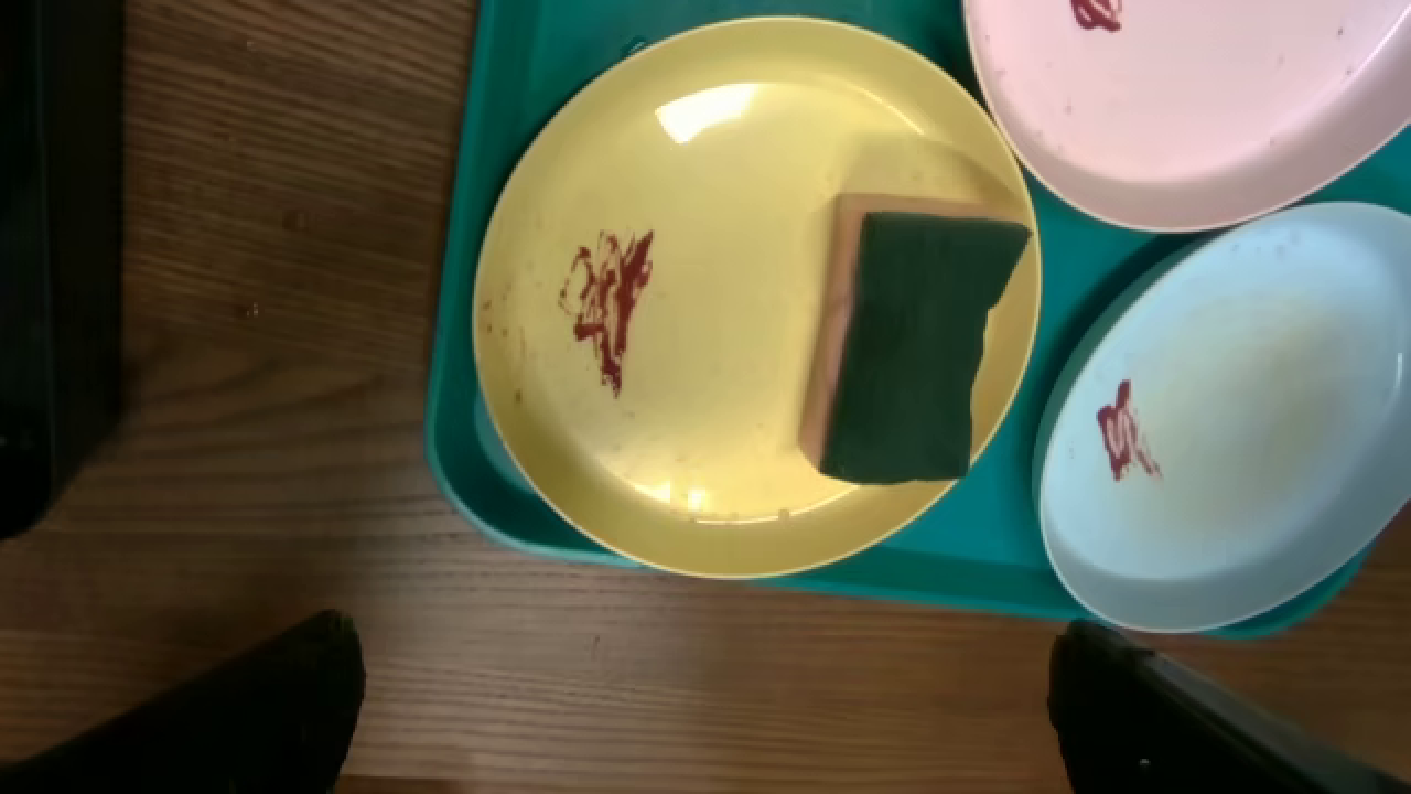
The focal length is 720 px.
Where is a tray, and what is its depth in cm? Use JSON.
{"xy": [962, 561], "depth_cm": 30.6}
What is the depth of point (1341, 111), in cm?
24.3
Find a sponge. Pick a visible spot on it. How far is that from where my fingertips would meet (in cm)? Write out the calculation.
Where the fingertips would meet: at (700, 652), depth ≈ 9.5 cm
Sponge: at (929, 254), depth ≈ 21.6 cm
Forward = object depth - fingertip depth = 21.6 - 9.5 = 12.1 cm
Right of the fingertips ≈ 6.8 cm
Down from the fingertips ≈ -7.7 cm
Total distance = √(forward² + right² + down²) = √(12.1² + 6.8² + (-7.7)²) = 15.9 cm
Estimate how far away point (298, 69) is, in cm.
20.2
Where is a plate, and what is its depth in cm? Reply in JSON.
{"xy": [766, 113], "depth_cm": 22.4}
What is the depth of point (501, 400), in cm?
23.5
